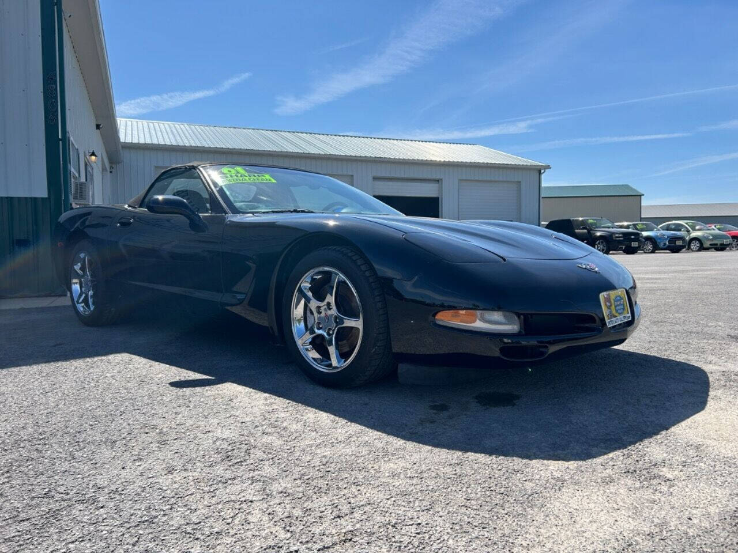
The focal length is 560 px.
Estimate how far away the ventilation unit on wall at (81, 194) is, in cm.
750.8
